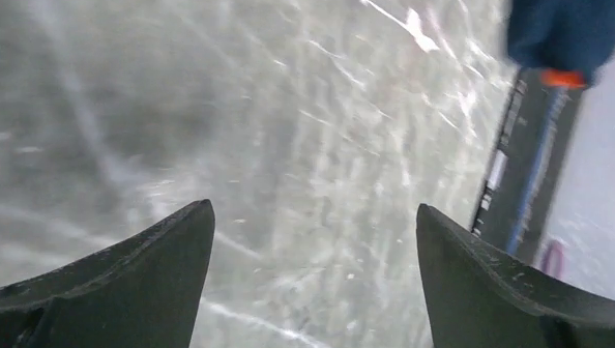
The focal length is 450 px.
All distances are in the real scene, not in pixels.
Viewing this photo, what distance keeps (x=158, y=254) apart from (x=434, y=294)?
73 mm

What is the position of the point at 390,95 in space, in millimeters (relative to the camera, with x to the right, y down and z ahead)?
(49, -46, 258)

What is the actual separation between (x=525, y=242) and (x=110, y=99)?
14.48 inches

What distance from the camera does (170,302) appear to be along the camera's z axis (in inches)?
4.42

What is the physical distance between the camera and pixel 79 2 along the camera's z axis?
15.5 centimetres

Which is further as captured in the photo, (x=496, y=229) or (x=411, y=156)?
(x=496, y=229)

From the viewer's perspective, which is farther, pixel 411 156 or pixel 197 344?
pixel 411 156

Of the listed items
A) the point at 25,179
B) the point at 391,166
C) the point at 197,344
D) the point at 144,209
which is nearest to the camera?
the point at 25,179

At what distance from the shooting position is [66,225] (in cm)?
16.9

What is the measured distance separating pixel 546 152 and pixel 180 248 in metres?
0.366

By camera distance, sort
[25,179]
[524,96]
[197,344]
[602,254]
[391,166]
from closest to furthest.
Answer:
[25,179] → [197,344] → [391,166] → [524,96] → [602,254]

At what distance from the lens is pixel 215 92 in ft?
0.631

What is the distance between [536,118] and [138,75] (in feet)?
1.068

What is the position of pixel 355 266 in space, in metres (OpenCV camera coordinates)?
(0.030, 0.056, 0.272)

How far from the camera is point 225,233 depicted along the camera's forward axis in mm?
210

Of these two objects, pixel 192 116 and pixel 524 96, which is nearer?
pixel 192 116

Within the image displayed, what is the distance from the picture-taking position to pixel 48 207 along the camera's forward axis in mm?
164

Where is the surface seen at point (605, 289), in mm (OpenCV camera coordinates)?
(408, 158, 589)

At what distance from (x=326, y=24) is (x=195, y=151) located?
90 millimetres

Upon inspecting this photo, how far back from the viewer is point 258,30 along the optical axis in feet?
0.647

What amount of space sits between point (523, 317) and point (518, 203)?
0.348 metres

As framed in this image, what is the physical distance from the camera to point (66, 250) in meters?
0.171

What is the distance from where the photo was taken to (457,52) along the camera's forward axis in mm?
287
